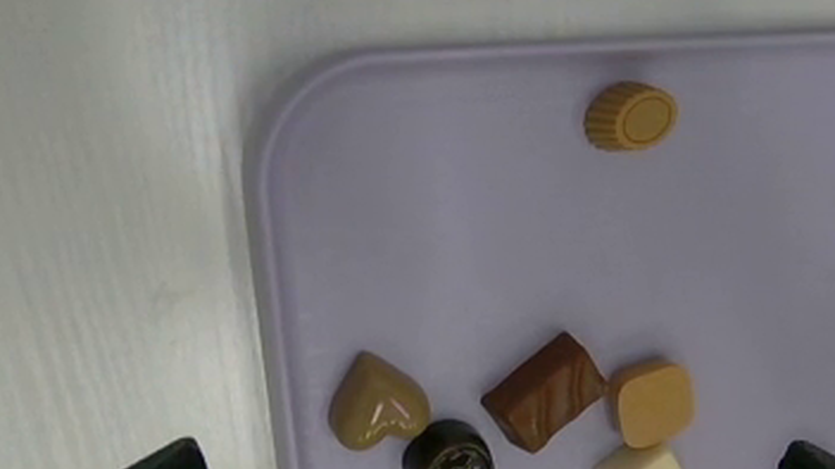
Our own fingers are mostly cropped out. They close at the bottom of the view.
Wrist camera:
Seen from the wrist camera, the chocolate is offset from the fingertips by 15 mm to the right.
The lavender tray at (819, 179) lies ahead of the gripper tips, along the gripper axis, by 165 mm.
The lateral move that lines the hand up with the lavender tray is 110 mm to the right.
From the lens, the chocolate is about 283 mm away.
